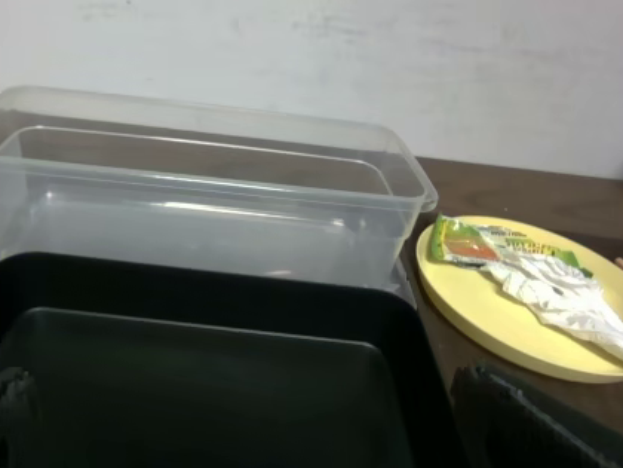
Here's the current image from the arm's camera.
Measure how far the plate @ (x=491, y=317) is from the gripper's fingertips. (Unit: cm)
33.3 cm

Is the fingertip distance to the black tray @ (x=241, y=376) shorter than 10 cm?
no

